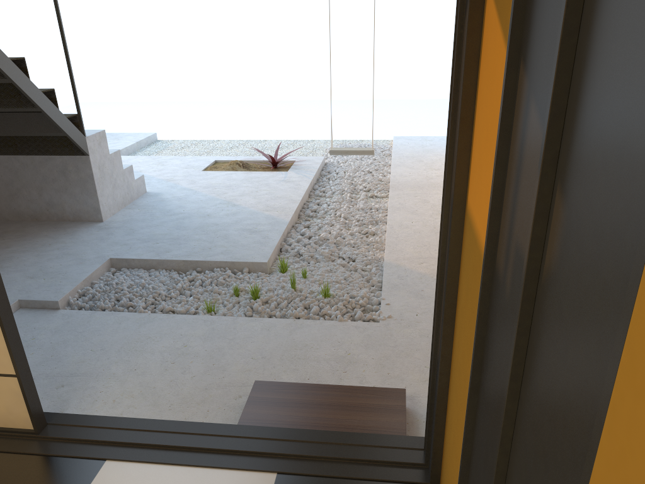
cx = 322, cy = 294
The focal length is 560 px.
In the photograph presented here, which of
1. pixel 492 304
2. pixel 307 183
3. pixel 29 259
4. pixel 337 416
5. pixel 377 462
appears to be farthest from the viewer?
pixel 307 183

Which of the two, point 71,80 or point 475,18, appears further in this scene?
point 71,80

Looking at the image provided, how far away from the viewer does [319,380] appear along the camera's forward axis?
9.09 ft

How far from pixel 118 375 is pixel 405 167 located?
4658 mm

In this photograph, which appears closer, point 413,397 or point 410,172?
point 413,397

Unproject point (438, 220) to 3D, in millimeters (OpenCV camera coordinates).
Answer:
(1016, -653, 4888)

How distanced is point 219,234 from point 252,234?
0.90 feet

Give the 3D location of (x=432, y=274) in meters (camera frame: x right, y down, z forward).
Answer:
(0.77, -0.14, 3.87)

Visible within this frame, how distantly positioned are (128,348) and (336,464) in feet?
5.13

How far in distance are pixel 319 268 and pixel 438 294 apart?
2401mm

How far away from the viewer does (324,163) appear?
22.9 feet

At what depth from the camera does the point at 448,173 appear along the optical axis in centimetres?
155

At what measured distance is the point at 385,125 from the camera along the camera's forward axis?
13.1m

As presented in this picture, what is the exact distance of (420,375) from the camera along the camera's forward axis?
2793 mm

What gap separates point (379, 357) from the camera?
9.69 feet

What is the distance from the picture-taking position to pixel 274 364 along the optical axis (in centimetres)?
291

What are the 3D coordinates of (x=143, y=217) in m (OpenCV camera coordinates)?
(-1.60, -0.69, 4.97)

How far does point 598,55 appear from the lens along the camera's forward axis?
1.96ft

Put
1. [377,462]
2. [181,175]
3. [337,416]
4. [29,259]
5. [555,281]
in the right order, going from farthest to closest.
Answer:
[181,175] → [29,259] → [337,416] → [377,462] → [555,281]

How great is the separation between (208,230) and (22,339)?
1.79 meters

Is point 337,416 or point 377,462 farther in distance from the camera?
point 337,416

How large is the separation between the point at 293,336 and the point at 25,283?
77.4 inches

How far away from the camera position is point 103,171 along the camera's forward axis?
4.86 metres
